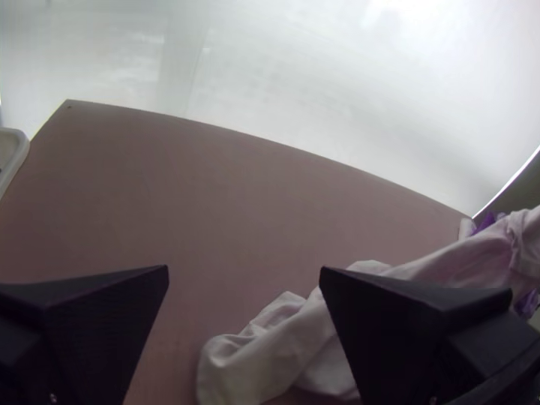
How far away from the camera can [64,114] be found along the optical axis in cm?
32.3

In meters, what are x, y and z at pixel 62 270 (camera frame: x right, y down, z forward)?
(-0.214, 0.071, 0.199)

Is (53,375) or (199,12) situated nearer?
(53,375)

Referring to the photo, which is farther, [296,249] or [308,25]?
[308,25]

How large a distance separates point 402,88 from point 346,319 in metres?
0.625

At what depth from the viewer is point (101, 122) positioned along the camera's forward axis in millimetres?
345

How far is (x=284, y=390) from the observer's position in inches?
8.44

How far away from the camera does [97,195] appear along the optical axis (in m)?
0.269

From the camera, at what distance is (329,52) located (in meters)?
0.467

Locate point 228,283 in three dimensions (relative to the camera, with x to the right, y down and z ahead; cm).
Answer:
(-4.5, 8.9, 27.4)

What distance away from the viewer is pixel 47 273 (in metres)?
0.187

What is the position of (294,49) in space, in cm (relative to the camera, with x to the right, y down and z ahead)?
(5.7, -31.1, 46.2)

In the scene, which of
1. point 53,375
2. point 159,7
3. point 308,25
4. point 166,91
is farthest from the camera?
point 166,91

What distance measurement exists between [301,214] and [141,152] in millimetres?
256

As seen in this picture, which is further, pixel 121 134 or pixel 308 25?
pixel 308 25

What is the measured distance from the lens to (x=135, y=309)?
0.072m

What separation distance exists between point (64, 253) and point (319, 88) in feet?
1.828

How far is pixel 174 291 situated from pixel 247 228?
0.126 m

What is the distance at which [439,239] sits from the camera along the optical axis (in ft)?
1.726

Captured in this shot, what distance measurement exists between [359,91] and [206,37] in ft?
1.170

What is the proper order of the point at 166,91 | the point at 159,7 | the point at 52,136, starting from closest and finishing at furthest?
the point at 52,136 → the point at 159,7 → the point at 166,91

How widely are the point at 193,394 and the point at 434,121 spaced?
2.593ft

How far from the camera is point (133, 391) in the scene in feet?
0.534
